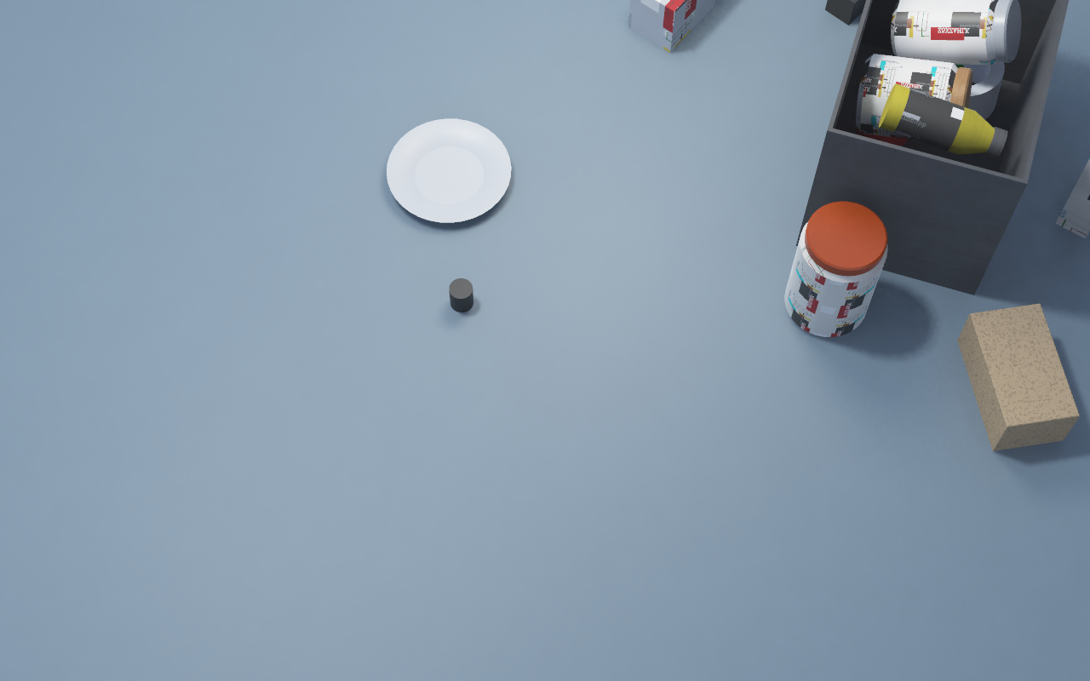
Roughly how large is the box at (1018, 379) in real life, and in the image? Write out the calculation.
True size ≈ 14.5 cm
Edge pixels: (996, 310), (1039, 444)
Size in pixels = √((1039 − 996)² + (444 − 310)²) = 141 px
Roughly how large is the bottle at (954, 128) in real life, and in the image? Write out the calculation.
True size ≈ 12.7 cm
Edge pixels: (885, 104), (1003, 145)
Size in pixels = √((1003 − 885)² + (145 − 104)²) = 125 px
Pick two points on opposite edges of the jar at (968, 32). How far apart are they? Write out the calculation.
True size ≈ 13.4 cm
Edge pixels: (891, 32), (1020, 32)
Size in pixels = 1020 − 891 = 129 px
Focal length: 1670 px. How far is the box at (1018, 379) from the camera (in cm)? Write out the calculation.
Distance = focal length × true size / size in pixels = 1670 × 14.5 / 141 = 171.7 cm
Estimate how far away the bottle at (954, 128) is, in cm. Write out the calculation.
Distance = focal length × true size / size in pixels = 1670 × 12.7 / 125 = 169.7 cm
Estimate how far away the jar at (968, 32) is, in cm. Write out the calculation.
Distance = focal length × true size / size in pixels = 1670 × 13.4 / 129 = 173.5 cm
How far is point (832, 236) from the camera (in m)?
1.68
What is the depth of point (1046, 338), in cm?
172.2
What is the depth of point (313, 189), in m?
1.87
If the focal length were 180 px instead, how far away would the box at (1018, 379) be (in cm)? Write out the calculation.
Distance = focal length × true size / size in pixels = 180 × 14.5 / 141 = 18.5 cm
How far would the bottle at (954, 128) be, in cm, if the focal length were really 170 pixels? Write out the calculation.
Distance = focal length × true size / size in pixels = 170 × 12.7 / 125 = 17.3 cm
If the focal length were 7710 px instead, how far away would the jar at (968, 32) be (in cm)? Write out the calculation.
Distance = focal length × true size / size in pixels = 7710 × 13.4 / 129 = 800.9 cm
